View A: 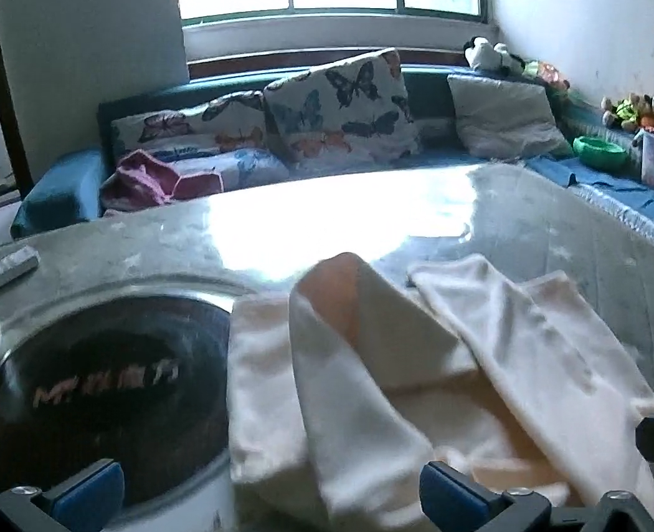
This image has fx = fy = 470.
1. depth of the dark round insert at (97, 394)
Around 0.279 m.
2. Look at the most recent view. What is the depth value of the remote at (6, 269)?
Around 0.424 m.
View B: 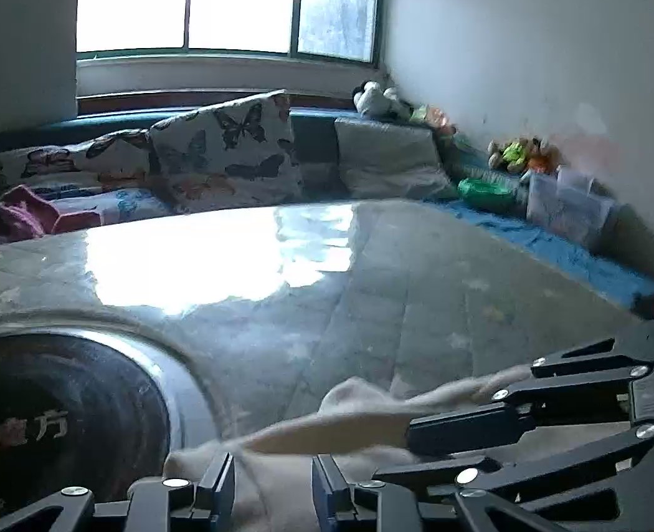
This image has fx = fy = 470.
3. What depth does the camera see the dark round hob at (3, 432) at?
Around 0.197 m.
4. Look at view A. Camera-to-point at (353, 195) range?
Around 0.577 m.
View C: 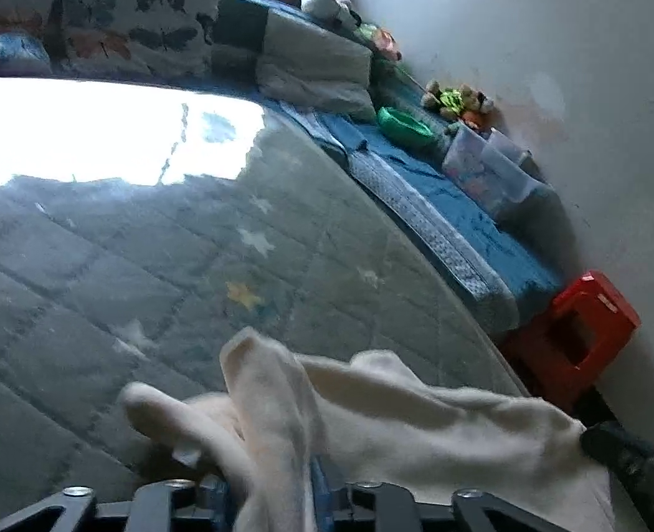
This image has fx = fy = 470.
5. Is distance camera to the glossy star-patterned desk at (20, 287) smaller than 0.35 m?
Yes.
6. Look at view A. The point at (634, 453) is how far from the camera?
Around 0.192 m.
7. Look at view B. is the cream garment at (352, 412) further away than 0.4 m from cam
No.
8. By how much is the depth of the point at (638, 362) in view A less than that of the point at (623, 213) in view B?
1.557 m.
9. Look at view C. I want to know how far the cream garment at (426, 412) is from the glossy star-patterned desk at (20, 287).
Around 0.211 m.
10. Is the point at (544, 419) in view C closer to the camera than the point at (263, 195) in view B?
Yes.
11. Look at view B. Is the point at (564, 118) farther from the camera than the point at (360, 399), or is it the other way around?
The point at (564, 118).
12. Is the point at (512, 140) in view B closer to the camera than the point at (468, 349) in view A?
No.
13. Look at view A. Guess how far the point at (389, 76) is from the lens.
Around 1.890 m.
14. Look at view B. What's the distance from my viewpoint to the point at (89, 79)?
Around 2.112 m.
